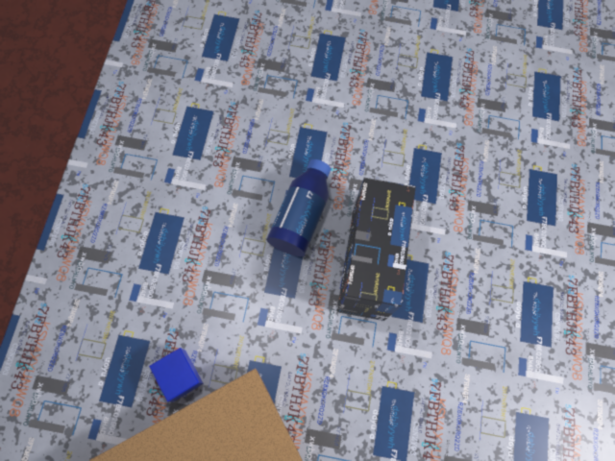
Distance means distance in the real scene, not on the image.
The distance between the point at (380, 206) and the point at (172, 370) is 298 millimetres.
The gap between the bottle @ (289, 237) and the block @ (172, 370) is 164 millimetres.
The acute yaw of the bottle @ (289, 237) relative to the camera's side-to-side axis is 68°.
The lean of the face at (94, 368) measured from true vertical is 90°.
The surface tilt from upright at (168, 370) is 90°.
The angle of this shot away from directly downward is 18°.
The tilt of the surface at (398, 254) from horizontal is 0°.
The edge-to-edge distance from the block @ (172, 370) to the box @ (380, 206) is 182 millimetres.
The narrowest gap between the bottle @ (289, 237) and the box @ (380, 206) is 35 millimetres.
